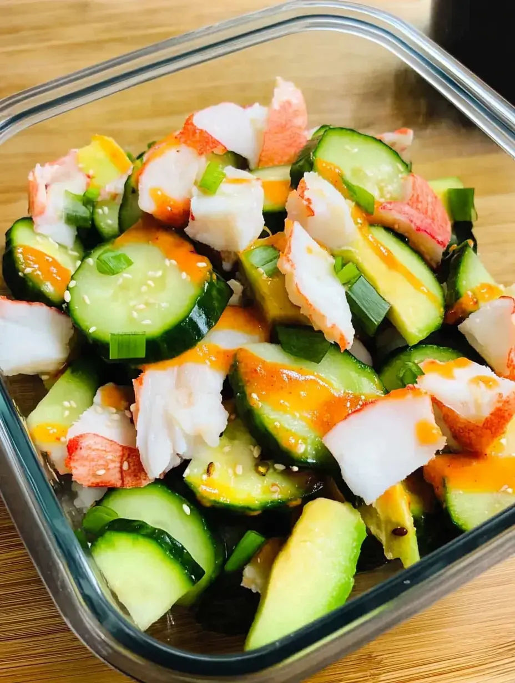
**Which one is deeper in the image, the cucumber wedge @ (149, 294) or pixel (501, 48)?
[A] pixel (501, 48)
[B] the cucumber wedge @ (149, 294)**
A

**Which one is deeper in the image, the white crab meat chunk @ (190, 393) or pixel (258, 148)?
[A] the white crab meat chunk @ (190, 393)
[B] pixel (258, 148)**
B

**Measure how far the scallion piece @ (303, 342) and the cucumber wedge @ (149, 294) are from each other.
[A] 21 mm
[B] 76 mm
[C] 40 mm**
C

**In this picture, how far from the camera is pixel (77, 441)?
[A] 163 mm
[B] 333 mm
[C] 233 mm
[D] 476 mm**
C

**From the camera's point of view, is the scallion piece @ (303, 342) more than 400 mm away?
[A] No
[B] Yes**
A

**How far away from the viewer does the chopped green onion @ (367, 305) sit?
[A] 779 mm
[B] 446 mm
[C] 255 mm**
C

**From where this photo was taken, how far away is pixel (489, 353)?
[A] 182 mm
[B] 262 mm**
B

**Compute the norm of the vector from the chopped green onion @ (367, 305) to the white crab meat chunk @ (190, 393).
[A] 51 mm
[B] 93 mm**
A

